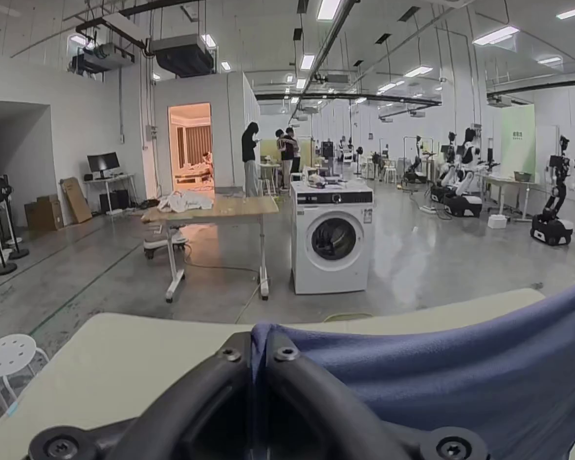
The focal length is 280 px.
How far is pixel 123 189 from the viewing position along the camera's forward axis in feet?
18.436

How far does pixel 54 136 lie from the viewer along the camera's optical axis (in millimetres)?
3656

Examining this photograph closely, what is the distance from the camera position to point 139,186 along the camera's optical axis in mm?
5923

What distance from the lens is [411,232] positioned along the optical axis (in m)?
3.764

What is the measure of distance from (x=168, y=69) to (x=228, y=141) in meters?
2.312

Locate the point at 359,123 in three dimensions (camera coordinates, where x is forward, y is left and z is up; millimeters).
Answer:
(7746, -2193, 3132)

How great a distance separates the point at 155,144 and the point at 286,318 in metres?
6.219

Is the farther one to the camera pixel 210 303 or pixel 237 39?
pixel 237 39

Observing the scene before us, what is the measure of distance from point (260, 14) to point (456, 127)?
6.226m

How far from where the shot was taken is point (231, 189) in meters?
6.789

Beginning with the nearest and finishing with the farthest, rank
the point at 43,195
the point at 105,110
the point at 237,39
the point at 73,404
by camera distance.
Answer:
the point at 73,404, the point at 43,195, the point at 105,110, the point at 237,39

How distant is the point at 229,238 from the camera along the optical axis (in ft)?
12.052

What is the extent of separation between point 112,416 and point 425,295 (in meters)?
2.288

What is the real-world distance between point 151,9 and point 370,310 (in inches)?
200.76

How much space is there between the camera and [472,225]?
397.4 cm

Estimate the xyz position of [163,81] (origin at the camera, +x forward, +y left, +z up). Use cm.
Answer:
(591.5, 310.8, 379.2)

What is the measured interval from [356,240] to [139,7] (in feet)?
15.439

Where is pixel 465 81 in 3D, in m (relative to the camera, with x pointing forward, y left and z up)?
(5.507, -4.652, 3.648)

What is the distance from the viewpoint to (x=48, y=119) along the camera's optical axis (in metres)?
3.472

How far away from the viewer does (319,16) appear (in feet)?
12.294

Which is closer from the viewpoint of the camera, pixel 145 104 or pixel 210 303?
pixel 210 303

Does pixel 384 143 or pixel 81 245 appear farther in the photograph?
pixel 384 143

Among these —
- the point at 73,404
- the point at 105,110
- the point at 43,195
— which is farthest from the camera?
the point at 105,110
